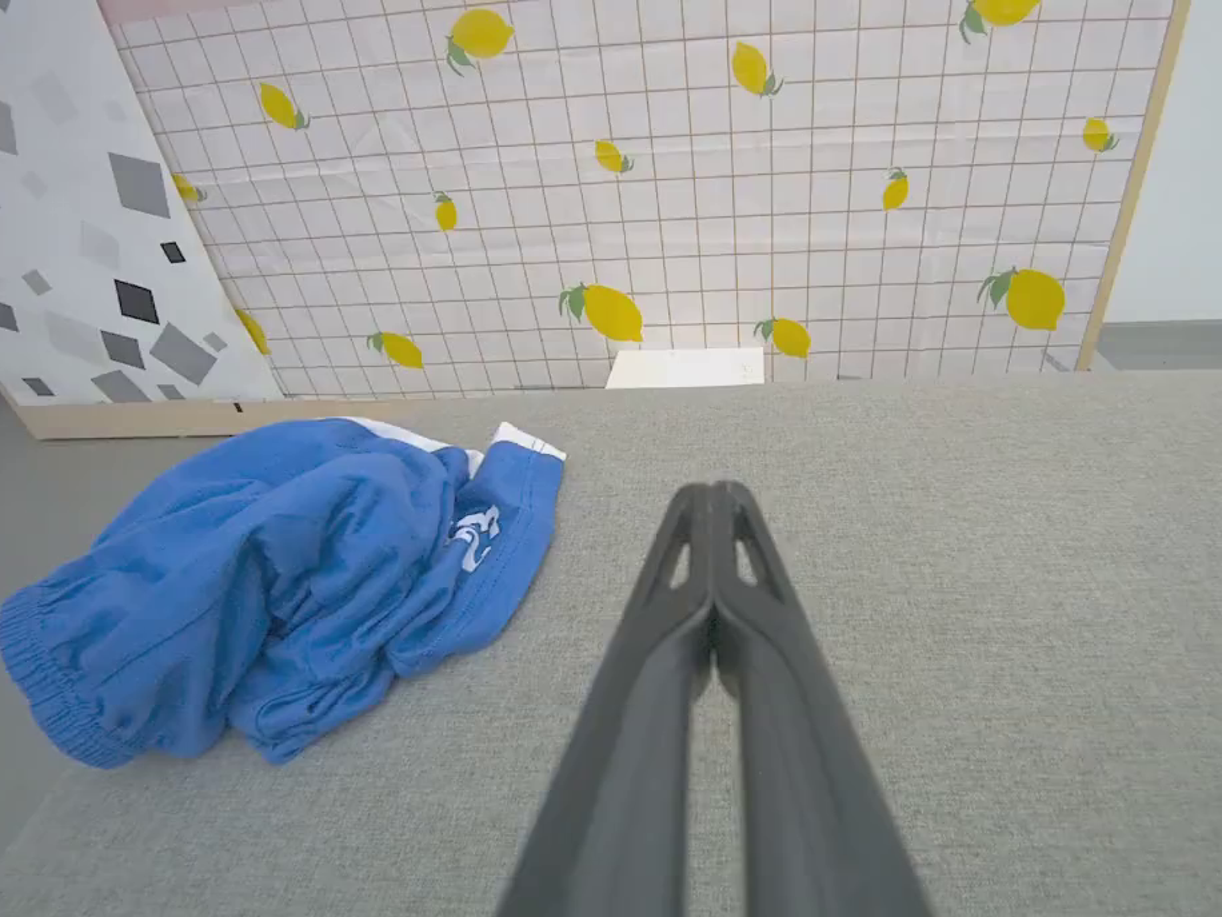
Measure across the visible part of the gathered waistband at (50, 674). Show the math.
Real span ~ 7.1 cm
Edges: (5, 603), (109, 767)
Span in pixels = sqrt((109 - 5)**2 + (767 - 603)**2) = 194 px
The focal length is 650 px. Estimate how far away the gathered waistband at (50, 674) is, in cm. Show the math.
Distance from the camera = focal length * real span / span in pixels = 650 * 7.1 / 194 = 23.8 cm
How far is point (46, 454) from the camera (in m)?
1.17
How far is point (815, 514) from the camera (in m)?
0.32
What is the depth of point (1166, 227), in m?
0.98
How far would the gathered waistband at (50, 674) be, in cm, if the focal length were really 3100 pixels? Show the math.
Distance from the camera = focal length * real span / span in pixels = 3100 * 7.1 / 194 = 113.5 cm
